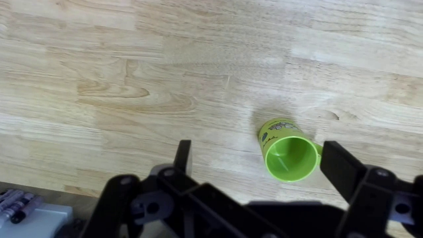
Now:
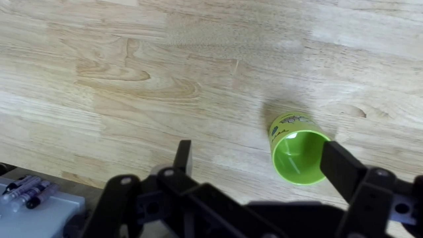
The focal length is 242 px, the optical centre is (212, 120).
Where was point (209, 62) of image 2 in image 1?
[203, 79]
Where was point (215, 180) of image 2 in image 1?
[212, 182]
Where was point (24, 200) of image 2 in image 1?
[8, 215]
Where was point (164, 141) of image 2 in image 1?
[164, 151]
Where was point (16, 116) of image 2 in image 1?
[15, 135]
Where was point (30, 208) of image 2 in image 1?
[15, 223]
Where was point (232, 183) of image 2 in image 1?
[228, 183]
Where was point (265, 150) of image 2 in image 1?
[256, 152]
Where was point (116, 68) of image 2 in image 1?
[117, 86]
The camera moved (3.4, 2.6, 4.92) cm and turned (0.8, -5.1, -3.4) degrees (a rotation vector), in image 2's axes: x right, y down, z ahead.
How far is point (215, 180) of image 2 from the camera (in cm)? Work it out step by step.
Same point in image 1: (212, 182)
Lens distortion: small
With the camera's turn undone = (212, 182) rotated by (-0.8, 5.1, 3.4) degrees = (230, 186)
Disparity in x = 230 − 215 = 15 px
Pixels from centre = 230 − 212 = 18 px
Depth = (focal length × move right − pixels from centre × move ahead) / disparity = (242 × 3.4 − 18 × 4.92) / 15 = (822.8 − 88.56) / 15 = 734.24 / 15 = 48.9 cm
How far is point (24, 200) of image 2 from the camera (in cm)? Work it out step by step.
Same point in image 1: (8, 215)
Lens distortion: small
With the camera's turn undone = (8, 215) rotated by (-0.8, 5.1, 3.4) degrees = (37, 201)
Disparity in x = 37 − 24 = 13 px
Pixels from centre = 37 − 212 = -175 px
Depth = (focal length × move right − pixels from centre × move ahead) / disparity = (242 × 3.4 − (-175) × 4.92) / 13 = (822.8 − (-861)) / 13 = 1683.8 / 13 = 129.5 cm
